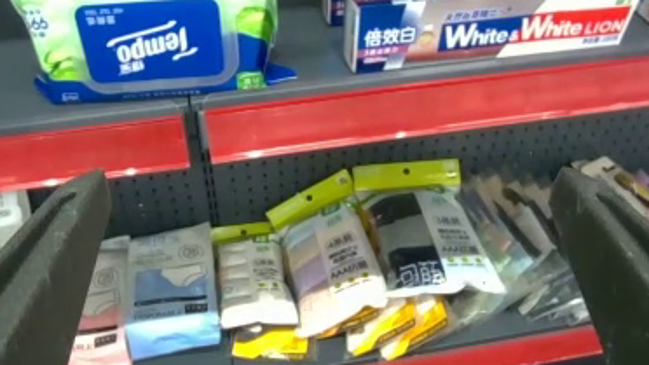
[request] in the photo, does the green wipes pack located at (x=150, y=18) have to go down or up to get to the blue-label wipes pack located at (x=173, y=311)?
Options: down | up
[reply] down
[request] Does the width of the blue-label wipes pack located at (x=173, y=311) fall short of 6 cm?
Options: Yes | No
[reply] No
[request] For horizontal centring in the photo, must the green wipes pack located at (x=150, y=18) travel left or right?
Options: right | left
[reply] right
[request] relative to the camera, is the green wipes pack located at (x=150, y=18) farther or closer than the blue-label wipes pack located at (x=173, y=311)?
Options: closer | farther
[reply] closer
